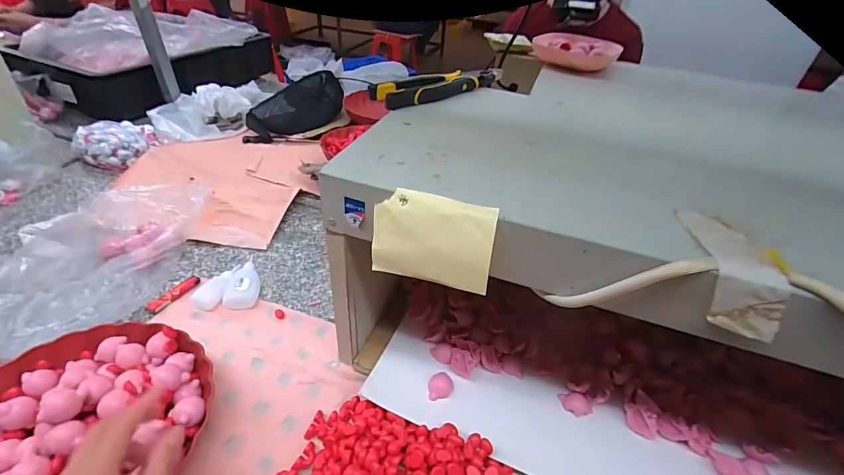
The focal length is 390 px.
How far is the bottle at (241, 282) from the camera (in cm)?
59.3
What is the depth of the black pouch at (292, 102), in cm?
108.1
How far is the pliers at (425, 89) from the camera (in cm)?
49.9
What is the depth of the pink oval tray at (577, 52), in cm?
68.6
